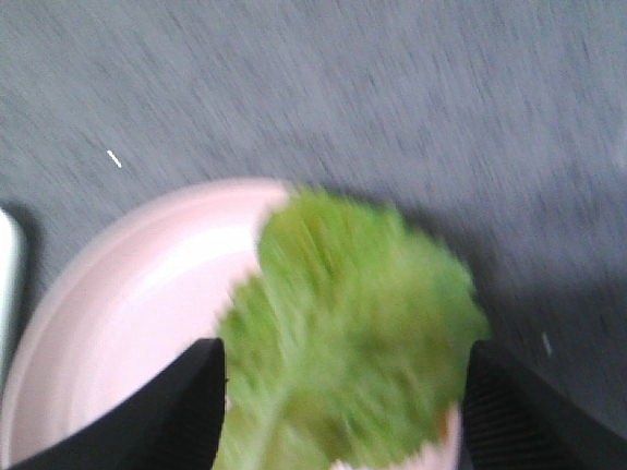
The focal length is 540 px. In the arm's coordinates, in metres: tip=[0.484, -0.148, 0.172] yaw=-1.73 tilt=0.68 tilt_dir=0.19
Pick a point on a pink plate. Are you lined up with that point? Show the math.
Pink plate: pixel (156, 278)
Going straight down, the gripper lands at: (400, 384)
Offset right in the picture: about -0.125 m
Offset up in the picture: about 0.050 m
Picture right, in the arm's axes = (cos(yaw), sin(yaw)) = (cos(-1.73), sin(-1.73)) = (-0.159, -0.987)
Picture up, in the arm's axes = (-sin(yaw), cos(yaw)) = (0.987, -0.159)
Move = offset right * picture right + offset up * picture up = -0.125 * (-0.159, -0.987) + 0.050 * (0.987, -0.159) = (0.069, 0.115) m
New position = tip + move = (0.484, -0.148) + (0.069, 0.115) = (0.553, -0.033) m
Length of the move = sqrt(0.069^2 + 0.115^2) = 0.134 m
Lined up (within 0.02 m)? 0.134 >= 0.02, so no
